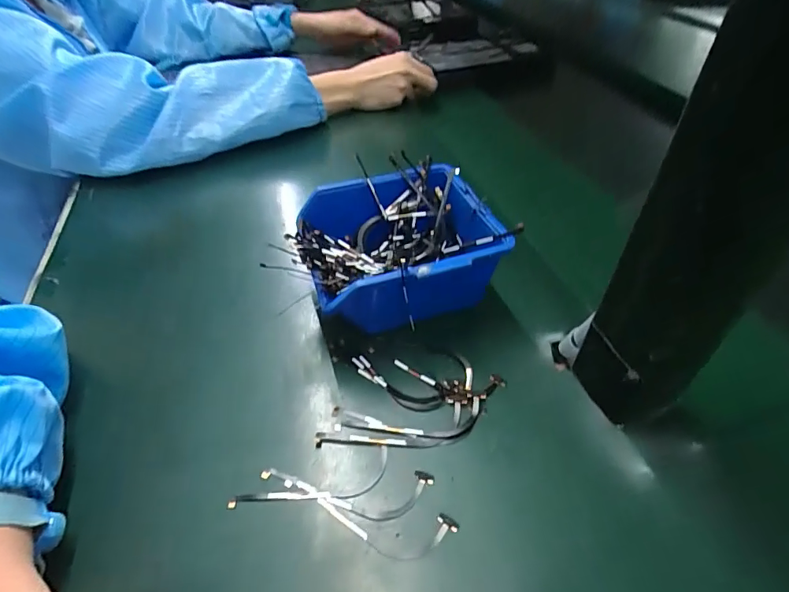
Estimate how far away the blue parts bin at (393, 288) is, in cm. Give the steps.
Endpoints: (313, 289), (514, 235)
Actual size: about 14.7 cm
Size in the image = sqrt((514 - 313)^2 + (289 - 235)^2) = 208 px
Focal length: about 440 px
Depth = focal length * actual size / size in the image = 440 * 14.7 / 208 = 31.1 cm
